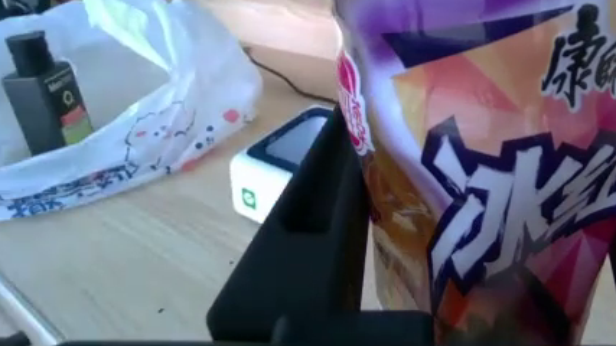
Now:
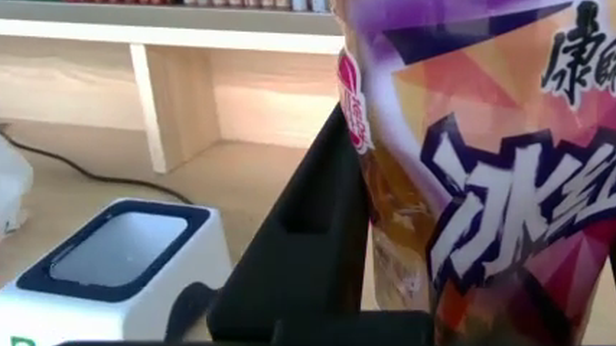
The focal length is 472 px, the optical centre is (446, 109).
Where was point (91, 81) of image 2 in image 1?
[305, 17]
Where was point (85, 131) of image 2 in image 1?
[299, 58]
